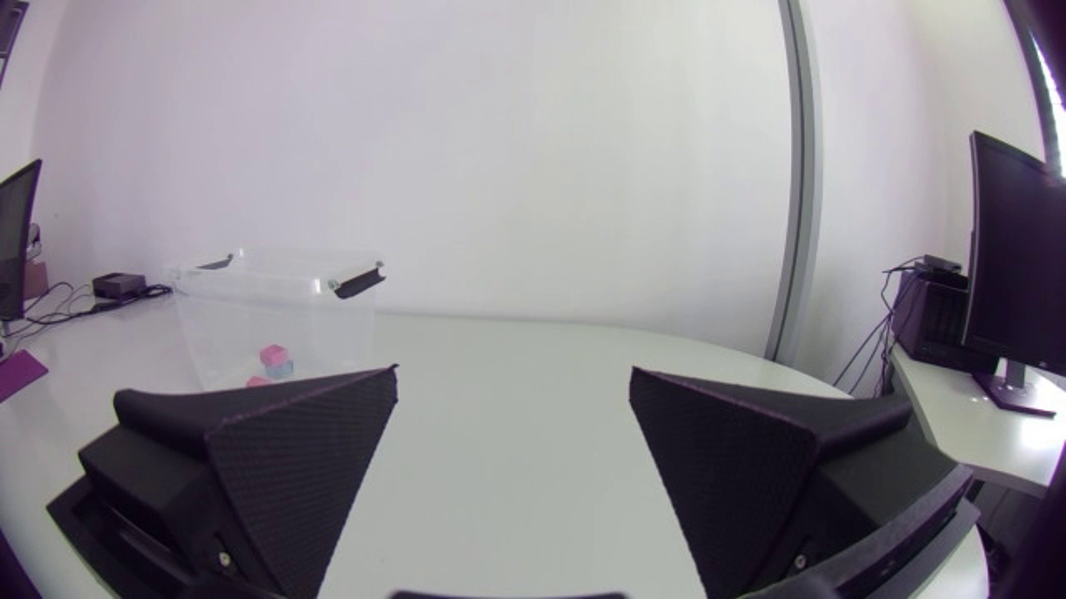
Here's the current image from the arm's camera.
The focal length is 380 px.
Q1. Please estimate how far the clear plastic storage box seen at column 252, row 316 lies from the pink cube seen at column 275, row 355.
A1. 1.9 inches.

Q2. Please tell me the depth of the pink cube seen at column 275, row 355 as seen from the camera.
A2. 13.6 inches.

